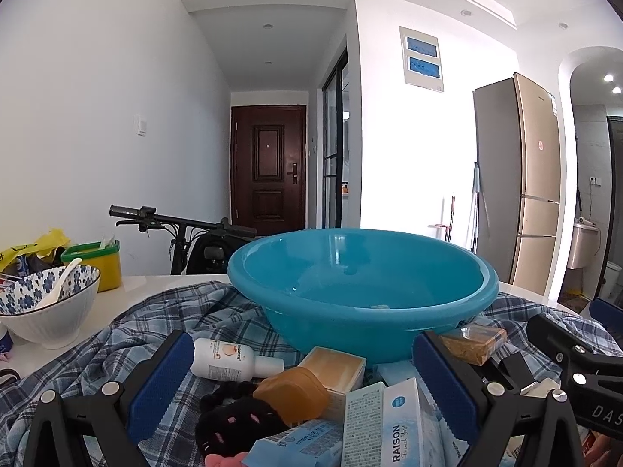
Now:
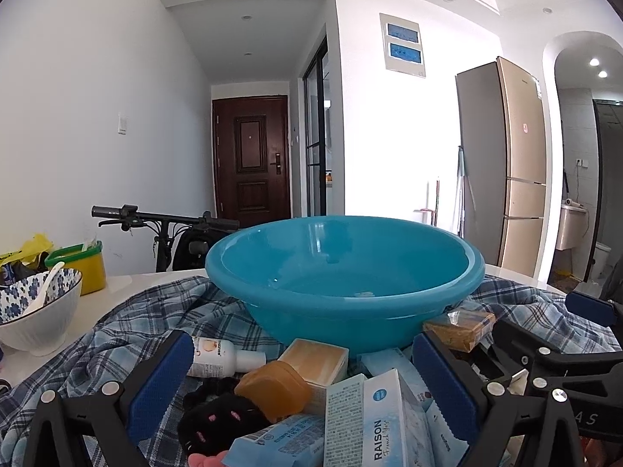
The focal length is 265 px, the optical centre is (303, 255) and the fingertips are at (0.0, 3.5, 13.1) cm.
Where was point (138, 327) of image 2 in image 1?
[156, 328]
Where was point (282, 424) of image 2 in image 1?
[301, 427]
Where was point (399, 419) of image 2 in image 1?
[417, 425]
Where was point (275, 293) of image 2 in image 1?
[295, 301]
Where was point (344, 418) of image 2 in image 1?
[363, 423]
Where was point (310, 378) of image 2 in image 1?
[329, 384]
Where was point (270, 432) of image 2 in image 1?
[291, 434]
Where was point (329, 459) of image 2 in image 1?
[347, 462]
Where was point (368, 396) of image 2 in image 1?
[388, 403]
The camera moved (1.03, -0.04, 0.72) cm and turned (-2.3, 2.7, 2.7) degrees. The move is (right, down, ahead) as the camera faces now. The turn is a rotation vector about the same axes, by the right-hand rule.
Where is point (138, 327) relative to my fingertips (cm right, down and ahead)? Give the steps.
In image 1: (156, 328)
Lens distortion: too large to triangulate
Estimated depth ~ 26.9 cm
Right of the camera ~ -20.2 cm
Down from the camera ~ 8.9 cm
Offset = (right, down, depth) - fingertips = (-20.2, 8.9, 26.9) - (0.0, 3.5, 13.1) = (-20.2, 5.4, 13.8) cm
Between the fingers? no
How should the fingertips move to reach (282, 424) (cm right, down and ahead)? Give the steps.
In image 1: (301, 427)
Lens distortion: too large to triangulate
Estimated depth ~ 13.7 cm
Right of the camera ~ -1.3 cm
Down from the camera ~ 10.3 cm
Offset = (right, down, depth) - fingertips = (-1.3, 10.3, 13.7) - (0.0, 3.5, 13.1) = (-1.3, 6.8, 0.6) cm
Between the fingers? no
